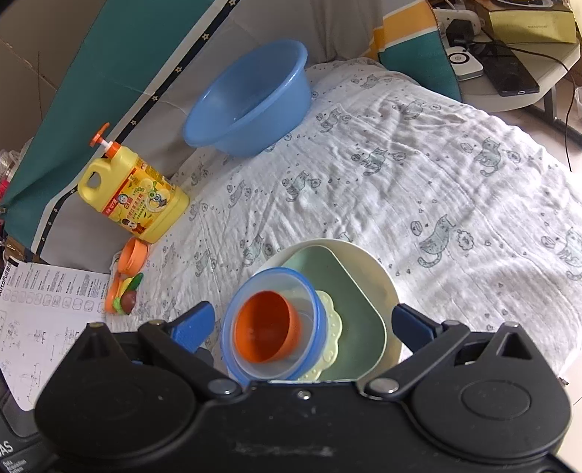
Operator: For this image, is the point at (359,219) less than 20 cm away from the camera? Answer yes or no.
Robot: no
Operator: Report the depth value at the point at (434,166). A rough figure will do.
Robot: roughly 25 cm
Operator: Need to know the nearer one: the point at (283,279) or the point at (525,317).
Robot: the point at (525,317)
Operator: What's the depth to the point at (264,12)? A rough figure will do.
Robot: roughly 43 cm
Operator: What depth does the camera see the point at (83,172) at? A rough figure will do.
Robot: roughly 59 cm
